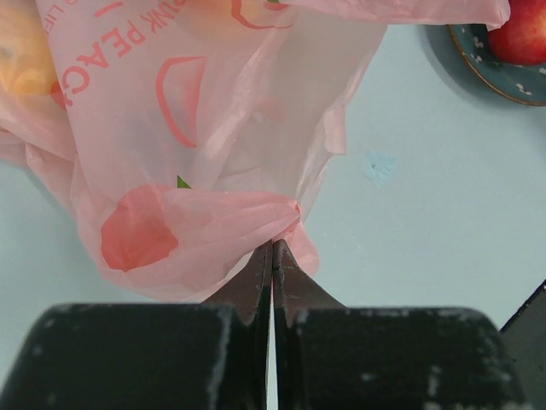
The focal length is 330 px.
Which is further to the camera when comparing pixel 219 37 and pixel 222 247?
pixel 219 37

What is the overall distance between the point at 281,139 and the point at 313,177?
0.048m

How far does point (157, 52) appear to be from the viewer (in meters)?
0.281

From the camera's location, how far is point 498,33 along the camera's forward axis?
0.358 metres

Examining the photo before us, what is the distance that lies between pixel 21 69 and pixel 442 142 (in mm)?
398

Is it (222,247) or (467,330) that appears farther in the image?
(222,247)

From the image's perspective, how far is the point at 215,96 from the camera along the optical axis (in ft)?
0.962

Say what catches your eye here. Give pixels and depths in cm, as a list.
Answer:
- pink plastic bag [213,129]: 29.3 cm
- yellow-orange fruit [24,73]: 26.5 cm

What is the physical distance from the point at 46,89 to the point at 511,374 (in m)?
0.345

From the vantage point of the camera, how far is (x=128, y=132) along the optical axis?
10.24 inches

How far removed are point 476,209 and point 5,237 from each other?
1.491 feet

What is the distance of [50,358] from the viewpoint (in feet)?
0.103

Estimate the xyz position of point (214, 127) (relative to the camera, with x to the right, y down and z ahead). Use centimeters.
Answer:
(-5.4, -7.0, 29.3)

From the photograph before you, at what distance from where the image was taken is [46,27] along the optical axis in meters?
0.239

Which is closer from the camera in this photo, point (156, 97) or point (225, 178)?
point (156, 97)

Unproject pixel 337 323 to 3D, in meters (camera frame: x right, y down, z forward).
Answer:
(0.006, 0.012, 0.034)

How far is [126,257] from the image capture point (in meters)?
0.213

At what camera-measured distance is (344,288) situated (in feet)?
1.080
